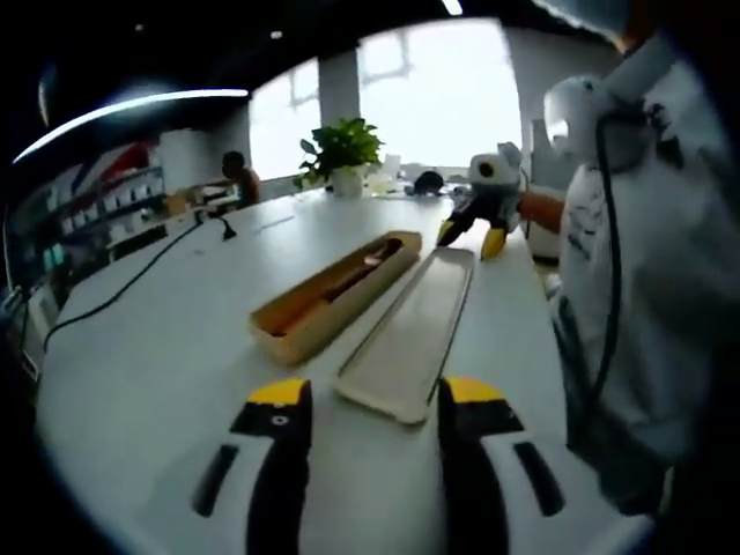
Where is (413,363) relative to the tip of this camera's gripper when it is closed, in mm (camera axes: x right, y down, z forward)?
(25, 4, 18)

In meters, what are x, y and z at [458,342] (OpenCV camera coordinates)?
(0.056, 0.046, 0.156)

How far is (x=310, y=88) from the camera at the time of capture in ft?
8.138

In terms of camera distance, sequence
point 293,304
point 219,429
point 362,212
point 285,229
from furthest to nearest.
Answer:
point 362,212 → point 285,229 → point 293,304 → point 219,429

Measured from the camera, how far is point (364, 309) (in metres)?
0.203

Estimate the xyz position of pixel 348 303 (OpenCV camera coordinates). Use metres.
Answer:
(-0.022, 0.021, 0.183)

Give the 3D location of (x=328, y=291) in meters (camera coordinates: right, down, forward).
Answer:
(-0.044, 0.015, 0.217)

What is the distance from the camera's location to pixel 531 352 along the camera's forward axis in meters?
0.136

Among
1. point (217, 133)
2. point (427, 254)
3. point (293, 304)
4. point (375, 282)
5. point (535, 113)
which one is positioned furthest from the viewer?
point (217, 133)

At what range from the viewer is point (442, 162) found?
7.352 feet

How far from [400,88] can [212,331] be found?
2.811m

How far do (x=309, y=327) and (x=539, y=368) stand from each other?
0.153 meters

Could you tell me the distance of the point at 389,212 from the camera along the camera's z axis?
595 mm

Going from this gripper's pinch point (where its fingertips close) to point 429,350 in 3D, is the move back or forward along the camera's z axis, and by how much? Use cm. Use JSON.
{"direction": "forward", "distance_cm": 2.7}

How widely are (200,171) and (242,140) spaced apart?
3.700 feet

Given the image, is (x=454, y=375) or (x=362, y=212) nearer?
(x=454, y=375)

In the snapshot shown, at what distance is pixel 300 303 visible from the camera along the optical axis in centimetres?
19.6

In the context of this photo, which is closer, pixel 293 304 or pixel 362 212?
pixel 293 304

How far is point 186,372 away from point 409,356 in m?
0.164

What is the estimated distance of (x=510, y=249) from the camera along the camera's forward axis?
317 millimetres

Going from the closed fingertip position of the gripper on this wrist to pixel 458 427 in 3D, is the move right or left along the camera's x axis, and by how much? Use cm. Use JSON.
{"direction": "right", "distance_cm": 3.2}

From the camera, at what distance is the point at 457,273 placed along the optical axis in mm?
255

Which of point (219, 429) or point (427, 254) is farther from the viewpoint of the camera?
point (427, 254)

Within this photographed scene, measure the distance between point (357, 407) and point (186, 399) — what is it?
0.115 meters

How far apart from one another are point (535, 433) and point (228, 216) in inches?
44.31

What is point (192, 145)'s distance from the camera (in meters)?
3.143

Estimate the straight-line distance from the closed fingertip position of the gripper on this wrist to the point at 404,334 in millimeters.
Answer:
51
